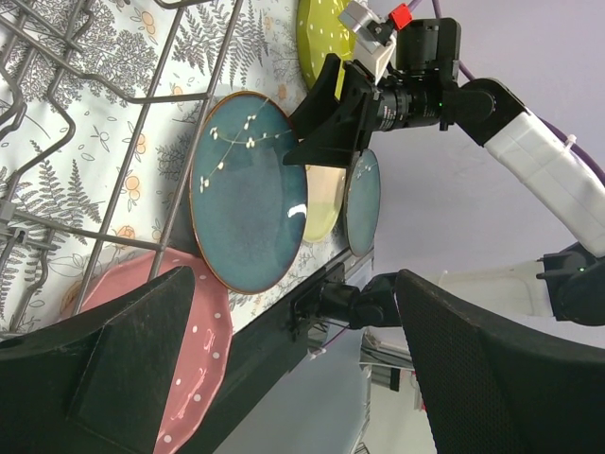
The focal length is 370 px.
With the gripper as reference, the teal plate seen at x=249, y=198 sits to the left.
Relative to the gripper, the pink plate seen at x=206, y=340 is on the left.
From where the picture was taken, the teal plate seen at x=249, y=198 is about 421 millimetres away.
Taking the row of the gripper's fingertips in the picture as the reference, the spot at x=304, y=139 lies above it.
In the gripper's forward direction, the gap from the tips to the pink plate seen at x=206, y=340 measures 75 millimetres.
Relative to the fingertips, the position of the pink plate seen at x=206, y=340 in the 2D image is lower.
